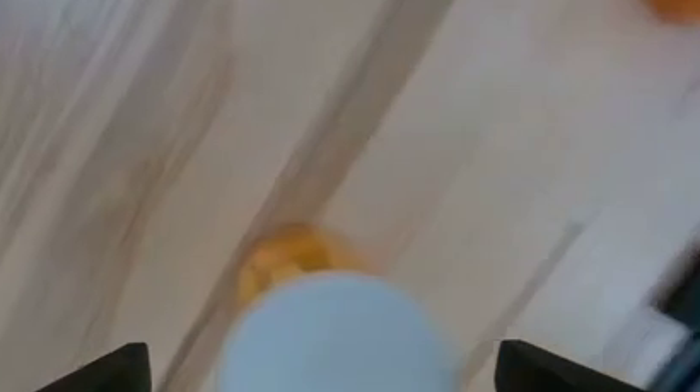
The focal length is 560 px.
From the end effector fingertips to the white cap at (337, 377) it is 0.3 cm.
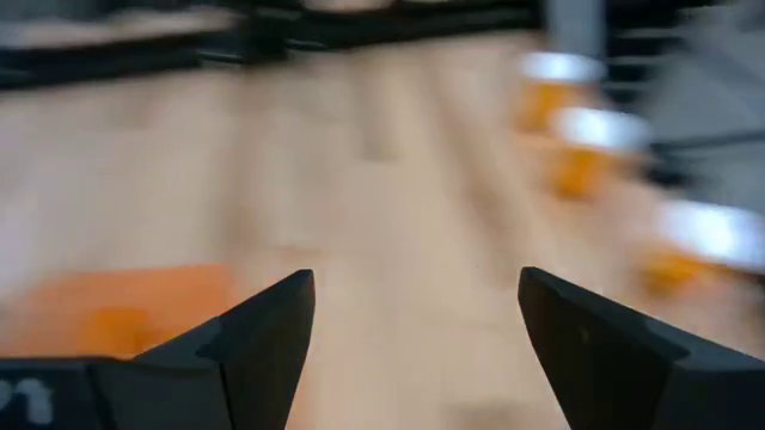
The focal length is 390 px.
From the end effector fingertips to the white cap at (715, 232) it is 23.2 cm.
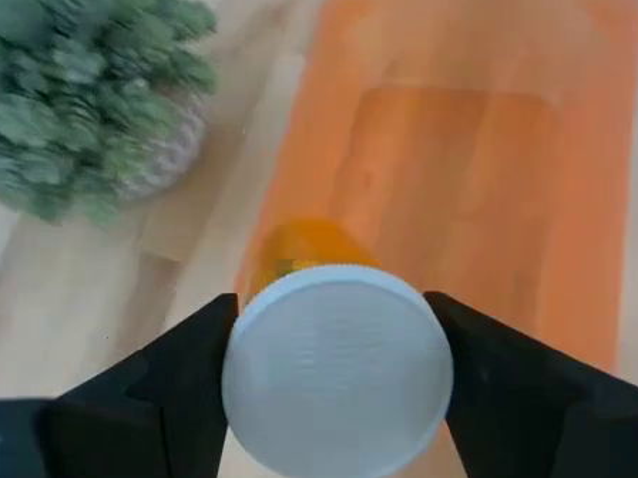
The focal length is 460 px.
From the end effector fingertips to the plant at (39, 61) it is 15.3 cm.
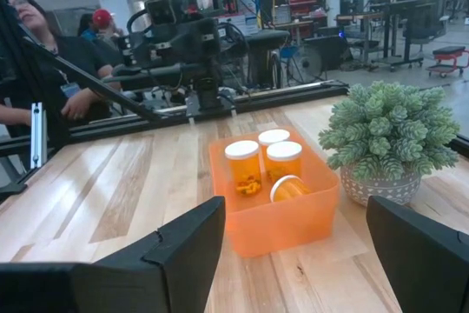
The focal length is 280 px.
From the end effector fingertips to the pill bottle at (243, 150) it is 26.7 cm.
